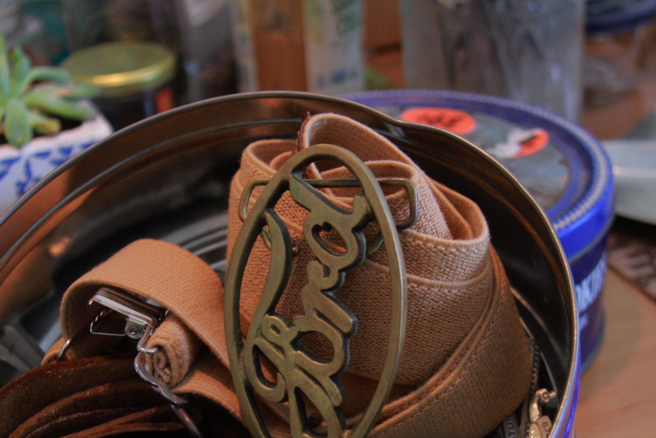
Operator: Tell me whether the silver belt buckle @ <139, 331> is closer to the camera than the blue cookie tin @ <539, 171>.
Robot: Yes.
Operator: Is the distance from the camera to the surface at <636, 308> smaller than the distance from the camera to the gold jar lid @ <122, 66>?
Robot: Yes.
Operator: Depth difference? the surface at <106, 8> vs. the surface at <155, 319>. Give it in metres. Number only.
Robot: 0.290
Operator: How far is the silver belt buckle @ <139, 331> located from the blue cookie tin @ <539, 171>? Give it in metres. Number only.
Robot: 0.182
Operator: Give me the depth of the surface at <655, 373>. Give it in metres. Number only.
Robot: 0.433
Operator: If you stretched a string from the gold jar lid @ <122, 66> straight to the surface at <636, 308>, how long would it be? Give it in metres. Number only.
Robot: 0.283
